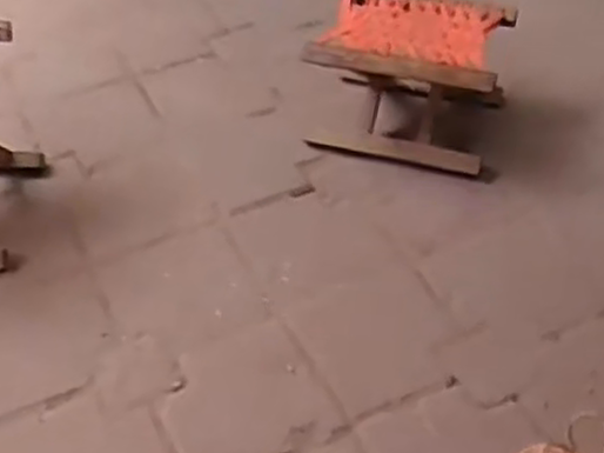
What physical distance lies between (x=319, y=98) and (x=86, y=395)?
673 mm

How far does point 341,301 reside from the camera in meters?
1.214

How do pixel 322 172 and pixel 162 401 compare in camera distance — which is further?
pixel 322 172

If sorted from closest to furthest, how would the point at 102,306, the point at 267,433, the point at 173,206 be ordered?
the point at 267,433, the point at 102,306, the point at 173,206

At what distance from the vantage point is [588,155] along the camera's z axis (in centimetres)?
144.7

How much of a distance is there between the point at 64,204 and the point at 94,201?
1.87 inches

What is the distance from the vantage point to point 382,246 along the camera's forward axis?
1302mm

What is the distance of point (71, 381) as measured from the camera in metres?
1.123

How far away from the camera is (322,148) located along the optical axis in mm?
1435

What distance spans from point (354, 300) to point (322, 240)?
0.431ft

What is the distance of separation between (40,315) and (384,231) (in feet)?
1.675

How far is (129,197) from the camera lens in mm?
1393

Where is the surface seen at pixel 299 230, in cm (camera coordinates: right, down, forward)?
(-0.4, 0.6, 132.3)

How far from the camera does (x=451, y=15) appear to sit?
56.14 inches

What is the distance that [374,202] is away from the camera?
53.54 inches

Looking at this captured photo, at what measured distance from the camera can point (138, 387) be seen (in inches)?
43.49

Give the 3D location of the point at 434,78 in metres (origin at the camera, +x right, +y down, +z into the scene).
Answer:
(0.198, -0.221, 1.309)

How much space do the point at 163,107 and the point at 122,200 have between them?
239 millimetres

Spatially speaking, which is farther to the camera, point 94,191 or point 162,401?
point 94,191

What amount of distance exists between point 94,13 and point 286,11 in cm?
39.0

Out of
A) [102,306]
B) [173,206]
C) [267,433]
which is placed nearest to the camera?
[267,433]

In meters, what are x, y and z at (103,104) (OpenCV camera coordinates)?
(-0.350, -0.216, 1.569)

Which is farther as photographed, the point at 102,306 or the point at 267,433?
the point at 102,306
